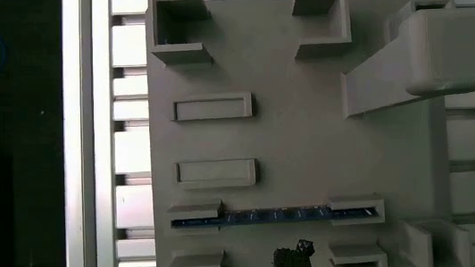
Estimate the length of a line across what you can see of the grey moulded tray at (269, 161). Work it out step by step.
Physical size ≈ 21.6 cm
Edge pixels: (151, 142), (444, 129)
Size in pixels = sqrt((444 - 151)^2 + (142 - 129)^2) = 293 px
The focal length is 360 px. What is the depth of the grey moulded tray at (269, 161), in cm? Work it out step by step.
Distance from the camera = focal length * physical size / size in pixels = 360 * 21.6 / 293 = 26.5 cm
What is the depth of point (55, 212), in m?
1.066
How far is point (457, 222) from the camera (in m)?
0.268
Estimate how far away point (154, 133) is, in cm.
25.6
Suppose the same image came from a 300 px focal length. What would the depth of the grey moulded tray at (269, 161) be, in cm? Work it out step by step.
Distance from the camera = focal length * physical size / size in pixels = 300 * 21.6 / 293 = 22.1 cm
